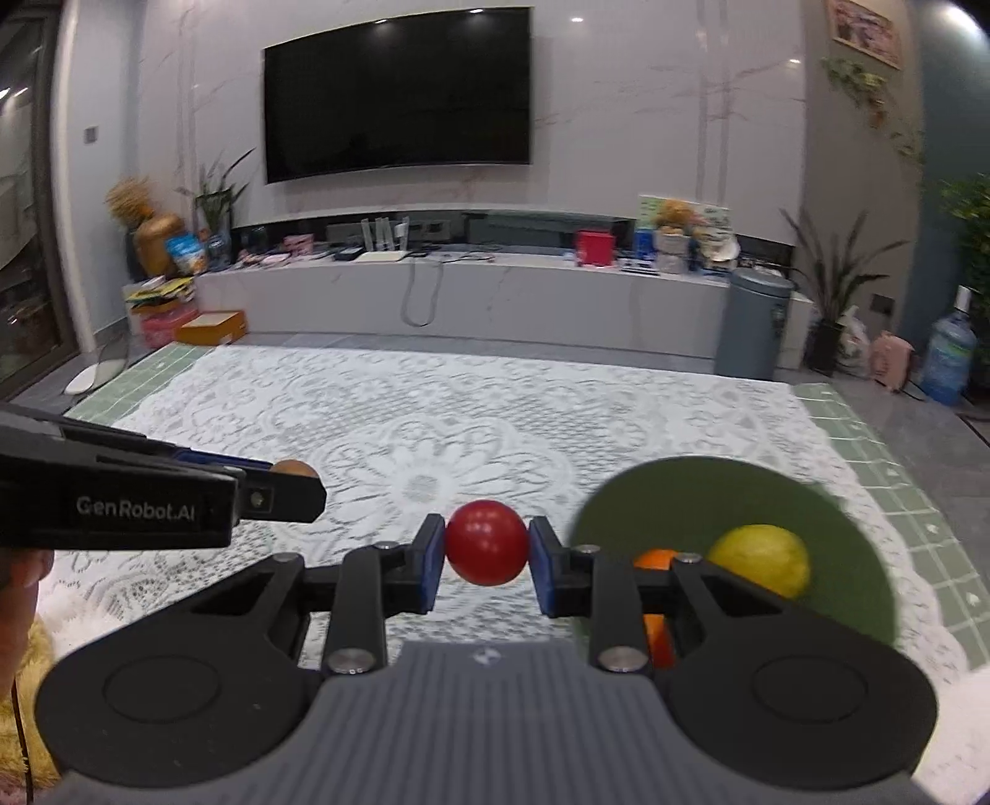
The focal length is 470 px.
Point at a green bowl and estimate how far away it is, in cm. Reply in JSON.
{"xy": [679, 504], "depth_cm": 28.2}
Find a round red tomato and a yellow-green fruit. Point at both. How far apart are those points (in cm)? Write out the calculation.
Round red tomato: pixel (486, 537), depth ≈ 13.3 cm
Yellow-green fruit: pixel (765, 555), depth ≈ 22.6 cm
Difference across the image ≈ 16.7 cm
Depth difference = 22.6 - 13.3 = 9.3 cm
Distance = √(difference across the image² + depth difference²) = √(16.7² + 9.3²) = 19.1 cm
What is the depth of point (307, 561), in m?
0.31
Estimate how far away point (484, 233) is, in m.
1.92
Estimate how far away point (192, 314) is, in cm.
193.7
